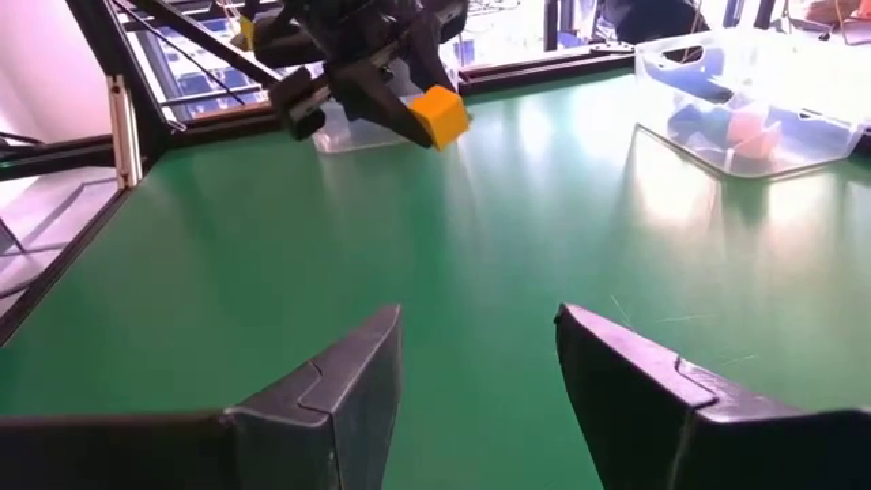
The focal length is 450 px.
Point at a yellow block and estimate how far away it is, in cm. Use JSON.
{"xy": [437, 108], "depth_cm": 30.9}
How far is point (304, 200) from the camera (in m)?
0.462
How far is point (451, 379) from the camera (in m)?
0.254
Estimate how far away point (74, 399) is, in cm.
27.3
